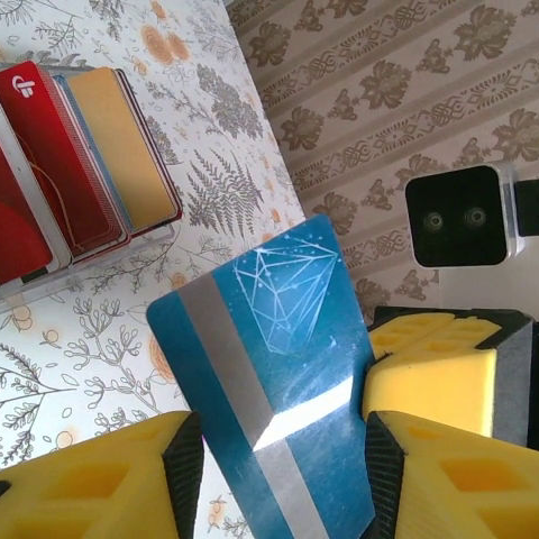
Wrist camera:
The patterned blue card at x=263, y=337 lies ahead of the gripper tips, along the gripper axis, by 0.6 in.
The red card at x=25, y=90 lies ahead of the gripper tips, along the gripper axis, by 5.7 in.
For a straight-on approach to the patterned blue card at x=263, y=337, shift the end effector 0.2 in left and 0.5 in up.
I need to move sideways to line up with the red card at x=25, y=90, and the move is 4.7 in left.
For the jaws to point directly at the red card at x=25, y=90, the camera frame direction is up.
